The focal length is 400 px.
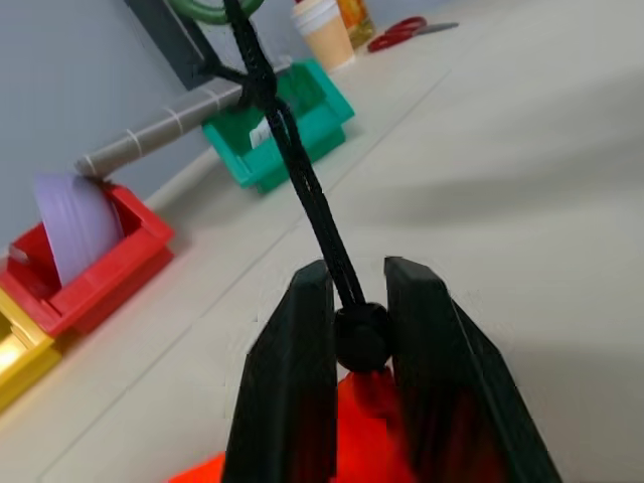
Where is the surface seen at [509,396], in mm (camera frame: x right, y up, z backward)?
(29, -24, -61)

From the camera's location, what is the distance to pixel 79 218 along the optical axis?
327mm

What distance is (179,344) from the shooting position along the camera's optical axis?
250mm

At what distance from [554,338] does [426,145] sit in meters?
0.192

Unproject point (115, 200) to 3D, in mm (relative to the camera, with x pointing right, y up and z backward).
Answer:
(-183, 37, -348)

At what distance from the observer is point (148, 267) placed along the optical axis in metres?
0.343

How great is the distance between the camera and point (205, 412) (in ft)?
0.633

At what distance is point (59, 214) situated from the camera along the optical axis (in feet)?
1.043

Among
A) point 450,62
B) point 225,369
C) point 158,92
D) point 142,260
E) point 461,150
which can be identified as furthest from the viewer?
point 158,92

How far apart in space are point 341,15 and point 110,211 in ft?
1.483

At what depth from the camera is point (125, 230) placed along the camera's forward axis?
36.2 cm

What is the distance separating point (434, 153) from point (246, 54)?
0.212 meters

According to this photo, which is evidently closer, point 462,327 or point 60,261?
point 462,327

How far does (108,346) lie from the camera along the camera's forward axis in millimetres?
294

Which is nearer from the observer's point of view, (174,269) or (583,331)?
(583,331)

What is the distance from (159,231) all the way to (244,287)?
0.376ft

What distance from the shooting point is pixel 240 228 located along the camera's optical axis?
0.340 m

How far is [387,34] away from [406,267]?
61.8cm

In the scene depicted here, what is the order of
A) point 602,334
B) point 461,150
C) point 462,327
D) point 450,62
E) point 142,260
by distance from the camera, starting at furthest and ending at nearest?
1. point 450,62
2. point 142,260
3. point 461,150
4. point 602,334
5. point 462,327

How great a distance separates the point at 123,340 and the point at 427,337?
28.1 cm

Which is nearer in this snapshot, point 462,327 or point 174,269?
point 462,327

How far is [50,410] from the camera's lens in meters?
0.264

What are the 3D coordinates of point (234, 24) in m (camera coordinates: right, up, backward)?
(-0.020, 0.051, -0.091)
